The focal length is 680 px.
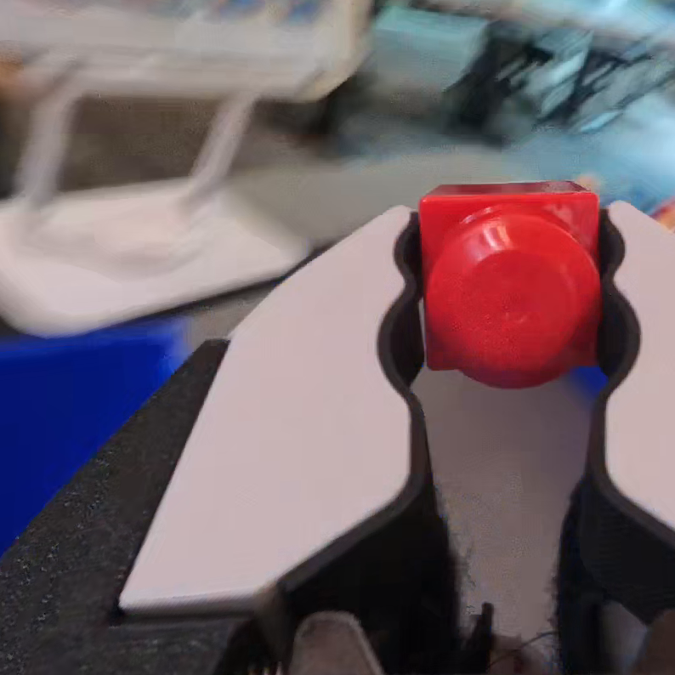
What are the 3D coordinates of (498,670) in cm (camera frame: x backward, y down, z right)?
(-35.5, 16.5, 8.7)

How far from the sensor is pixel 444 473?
0.463 metres

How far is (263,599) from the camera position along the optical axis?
0.070m

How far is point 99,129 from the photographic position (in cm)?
258.9

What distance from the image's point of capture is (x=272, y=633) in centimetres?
7.0

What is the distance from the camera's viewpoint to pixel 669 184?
12.287 ft

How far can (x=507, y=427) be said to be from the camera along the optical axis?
0.513 meters

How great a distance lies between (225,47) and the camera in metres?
0.517

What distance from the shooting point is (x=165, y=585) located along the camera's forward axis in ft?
0.239

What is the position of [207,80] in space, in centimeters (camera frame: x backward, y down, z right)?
(-51.5, -18.9, -8.5)

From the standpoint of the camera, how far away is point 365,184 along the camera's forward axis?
0.848m
